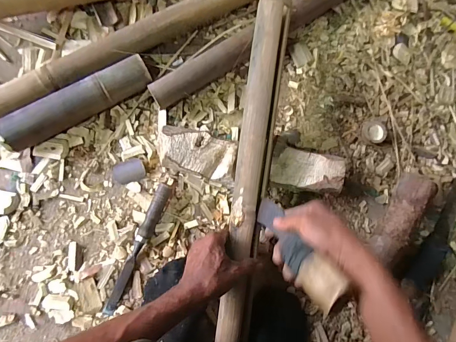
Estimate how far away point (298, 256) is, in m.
0.406
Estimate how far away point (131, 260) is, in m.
0.538
